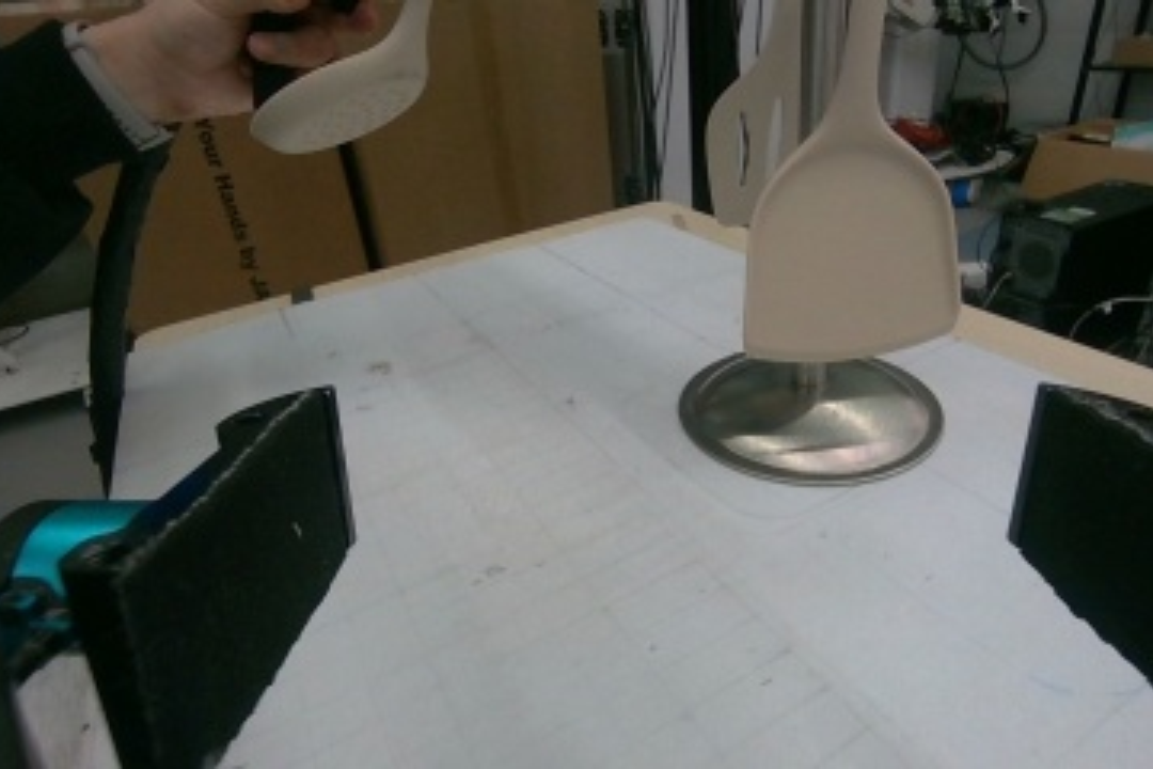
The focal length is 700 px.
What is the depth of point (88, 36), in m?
0.375
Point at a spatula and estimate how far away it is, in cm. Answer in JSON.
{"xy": [853, 257], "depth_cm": 31.0}
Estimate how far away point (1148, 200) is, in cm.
152.4
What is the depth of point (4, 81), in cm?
36.6
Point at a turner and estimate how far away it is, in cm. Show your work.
Pixel: (353, 94)
Edges: (273, 147), (424, 43)
Apparent size = sqrt((424 - 273)^2 + (147 - 43)^2) = 183 px
True size: about 10.0 cm
Distance = focal length * true size / apparent size = 700 * 10.0 / 183 = 38.3 cm
